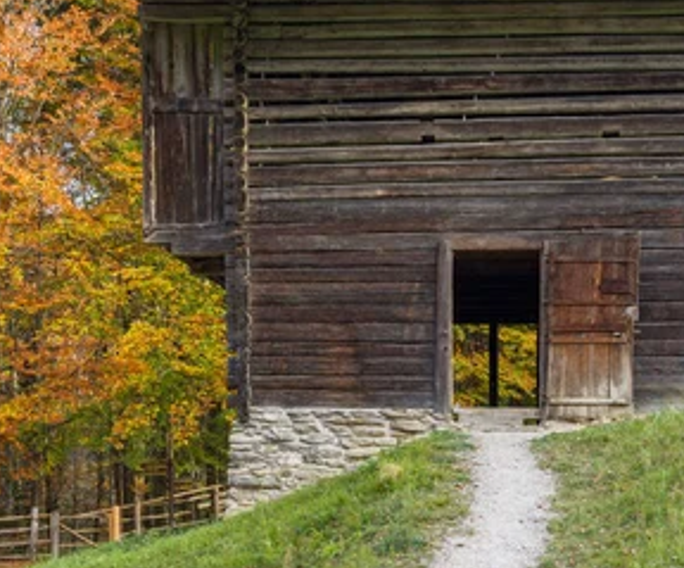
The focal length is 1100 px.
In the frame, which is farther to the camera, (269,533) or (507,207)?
(507,207)

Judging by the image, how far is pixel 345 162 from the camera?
14933mm

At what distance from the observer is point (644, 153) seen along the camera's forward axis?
47.8 ft

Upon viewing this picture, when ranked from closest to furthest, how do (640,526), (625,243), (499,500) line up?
(640,526) → (499,500) → (625,243)

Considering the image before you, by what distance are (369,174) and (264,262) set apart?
6.00ft

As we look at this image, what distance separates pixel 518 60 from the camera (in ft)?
48.3

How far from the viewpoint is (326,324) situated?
583 inches

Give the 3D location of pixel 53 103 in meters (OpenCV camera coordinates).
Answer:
(-5.42, -3.36, 21.38)

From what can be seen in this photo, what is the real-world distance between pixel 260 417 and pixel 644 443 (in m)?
5.47

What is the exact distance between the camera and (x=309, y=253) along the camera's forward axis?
1490 centimetres

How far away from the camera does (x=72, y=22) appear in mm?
21144

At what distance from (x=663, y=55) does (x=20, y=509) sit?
53.0 ft

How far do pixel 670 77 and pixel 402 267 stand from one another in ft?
14.1

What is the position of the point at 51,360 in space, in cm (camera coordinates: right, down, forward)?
(-522, 138, 1989)

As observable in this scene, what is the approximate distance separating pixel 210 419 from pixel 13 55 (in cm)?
815

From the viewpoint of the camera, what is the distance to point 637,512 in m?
9.22

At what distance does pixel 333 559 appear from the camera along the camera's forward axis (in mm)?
10134

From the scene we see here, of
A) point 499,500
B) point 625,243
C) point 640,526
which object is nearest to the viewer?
point 640,526

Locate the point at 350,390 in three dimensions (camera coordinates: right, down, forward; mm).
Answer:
(114, 1441, 14694)

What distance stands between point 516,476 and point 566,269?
12.5ft

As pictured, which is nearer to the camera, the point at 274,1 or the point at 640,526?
the point at 640,526

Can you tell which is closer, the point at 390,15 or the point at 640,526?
the point at 640,526

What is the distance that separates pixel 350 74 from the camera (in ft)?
49.2
